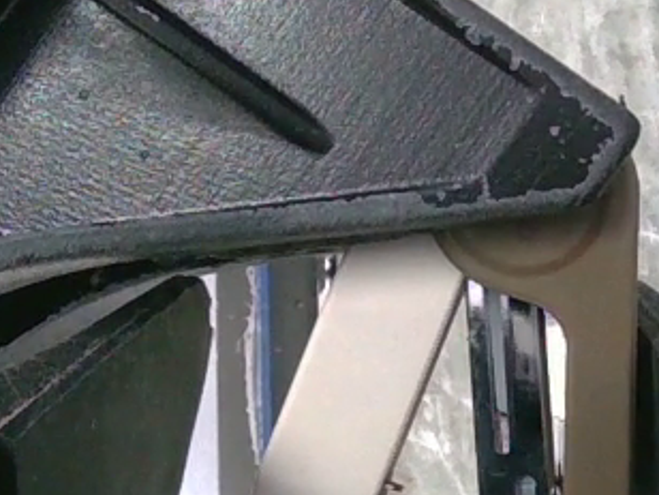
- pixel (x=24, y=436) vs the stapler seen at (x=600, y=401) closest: Pixel (x=24, y=436)
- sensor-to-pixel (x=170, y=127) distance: 11.6 centimeters
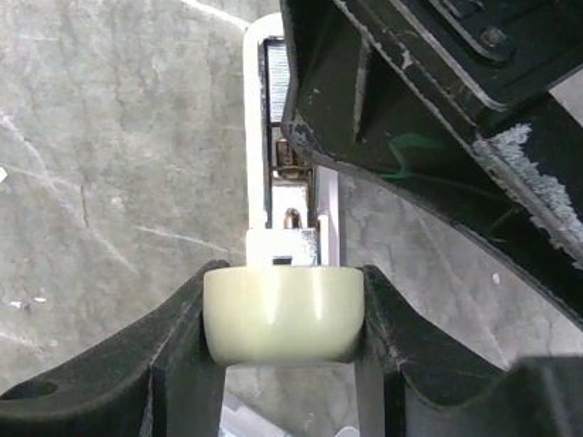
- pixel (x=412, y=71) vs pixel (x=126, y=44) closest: Pixel (x=412, y=71)
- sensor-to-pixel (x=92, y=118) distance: 20.5 centimeters
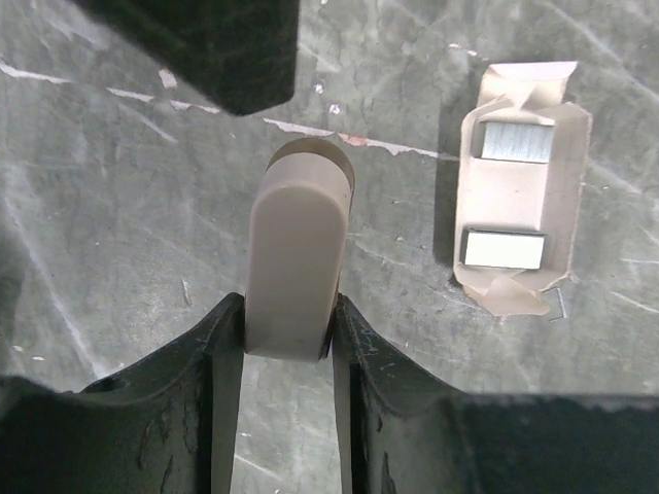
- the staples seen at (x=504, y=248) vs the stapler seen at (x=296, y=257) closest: The stapler
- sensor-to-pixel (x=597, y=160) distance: 16.1 centimeters
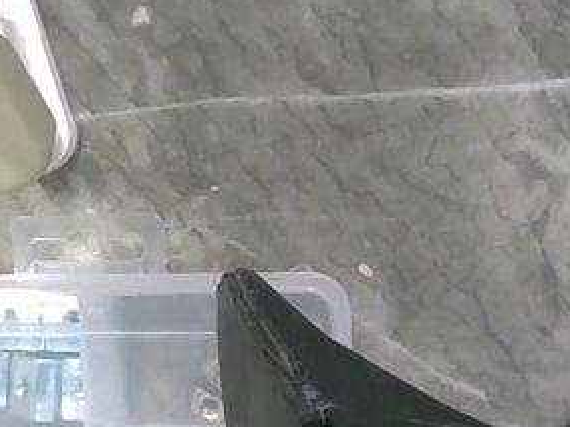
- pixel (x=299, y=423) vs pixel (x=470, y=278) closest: Pixel (x=299, y=423)
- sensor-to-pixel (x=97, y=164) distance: 26.1 centimeters
